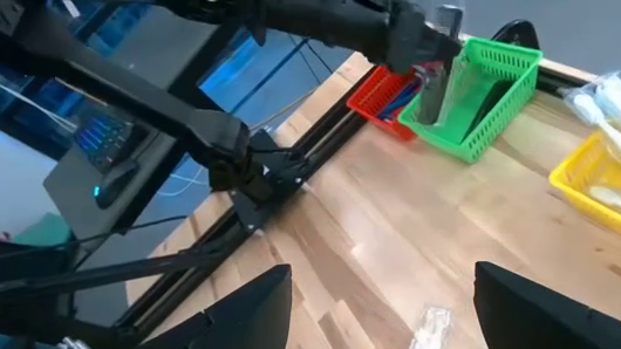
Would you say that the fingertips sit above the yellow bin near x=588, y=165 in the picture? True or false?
False.
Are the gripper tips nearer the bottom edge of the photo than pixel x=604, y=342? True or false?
False.
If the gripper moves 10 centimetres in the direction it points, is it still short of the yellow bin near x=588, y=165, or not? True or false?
True.
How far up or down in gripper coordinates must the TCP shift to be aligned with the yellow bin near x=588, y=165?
The gripper should go 3.1 centimetres down.
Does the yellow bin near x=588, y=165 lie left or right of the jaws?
Confirmed: right.
